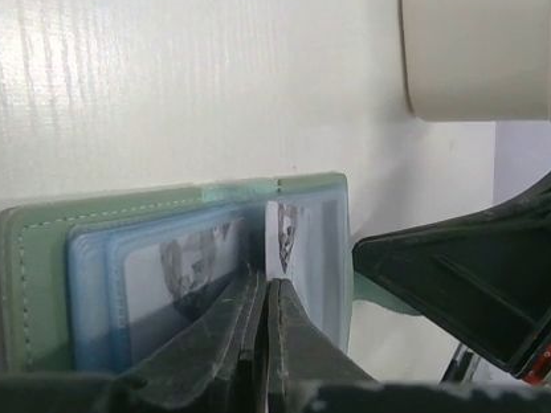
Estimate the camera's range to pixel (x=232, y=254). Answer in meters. 0.152 meters
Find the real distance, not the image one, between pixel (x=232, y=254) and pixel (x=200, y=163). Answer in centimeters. 2.8 centimeters
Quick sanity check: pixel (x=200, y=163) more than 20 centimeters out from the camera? no
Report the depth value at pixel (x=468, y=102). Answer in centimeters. 29.7 centimeters
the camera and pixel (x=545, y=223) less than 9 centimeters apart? no
